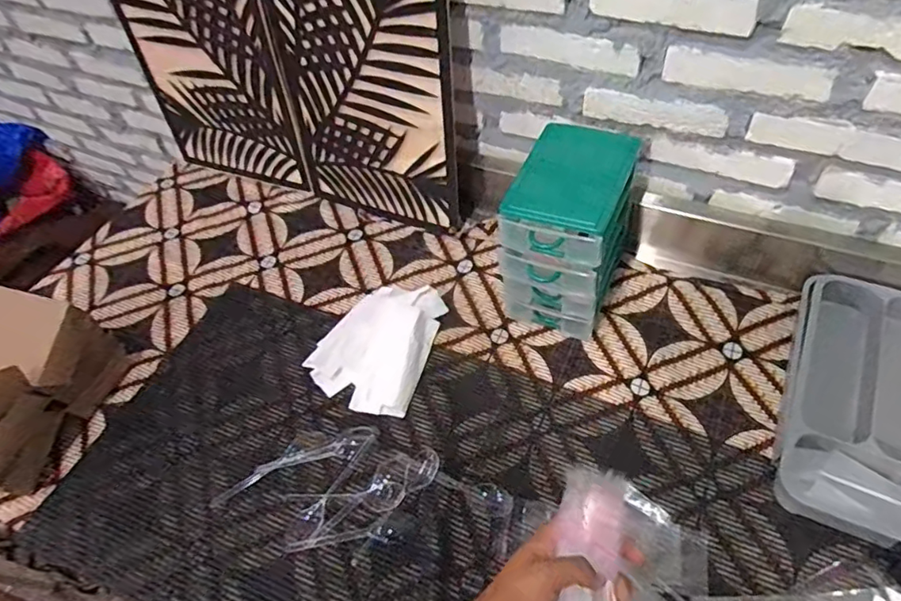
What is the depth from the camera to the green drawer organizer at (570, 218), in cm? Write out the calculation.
Edge pixels: (589, 126), (539, 325)
Physical size across the line of sight ≈ 28.5 cm
Size in pixels = √((589 - 539)² + (325 - 126)²) = 205 px
Focal length ≈ 560 px
Distance from the camera = focal length × physical size / size in pixels = 560 × 28.5 / 205 = 77.9 cm
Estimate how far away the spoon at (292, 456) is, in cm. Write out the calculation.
Edge pixels: (215, 496), (371, 444)
Physical size across the line of sight ≈ 20.7 cm
Size in pixels = √((371 - 215)² + (496 - 444)²) = 164 px
Distance from the camera = focal length × physical size / size in pixels = 560 × 20.7 / 164 = 70.7 cm
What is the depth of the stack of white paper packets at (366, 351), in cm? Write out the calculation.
Edge pixels: (423, 286), (370, 414)
Physical size across the line of sight ≈ 19.8 cm
Size in pixels = √((423 - 370)² + (414 - 286)²) = 139 px
Distance from the camera = focal length × physical size / size in pixels = 560 × 19.8 / 139 = 79.8 cm
